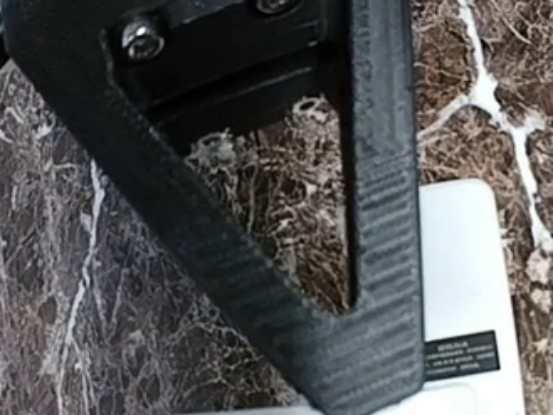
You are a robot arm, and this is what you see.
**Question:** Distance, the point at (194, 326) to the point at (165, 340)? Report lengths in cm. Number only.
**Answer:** 1.9

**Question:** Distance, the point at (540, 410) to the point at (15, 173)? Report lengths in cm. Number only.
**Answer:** 33.4

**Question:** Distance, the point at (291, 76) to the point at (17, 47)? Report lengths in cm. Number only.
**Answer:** 4.9

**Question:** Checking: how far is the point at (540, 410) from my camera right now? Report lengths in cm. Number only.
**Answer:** 22.0

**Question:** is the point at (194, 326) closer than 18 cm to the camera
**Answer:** No

